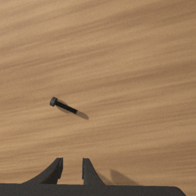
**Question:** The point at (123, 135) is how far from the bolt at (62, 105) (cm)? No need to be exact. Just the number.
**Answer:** 5

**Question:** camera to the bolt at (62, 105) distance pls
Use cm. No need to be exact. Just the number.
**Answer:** 14

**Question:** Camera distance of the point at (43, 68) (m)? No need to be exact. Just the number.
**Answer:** 0.14

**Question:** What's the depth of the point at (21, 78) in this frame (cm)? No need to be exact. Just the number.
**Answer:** 14

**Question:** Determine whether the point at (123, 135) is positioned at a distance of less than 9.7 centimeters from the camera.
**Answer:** no

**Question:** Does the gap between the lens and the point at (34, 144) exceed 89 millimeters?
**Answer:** yes

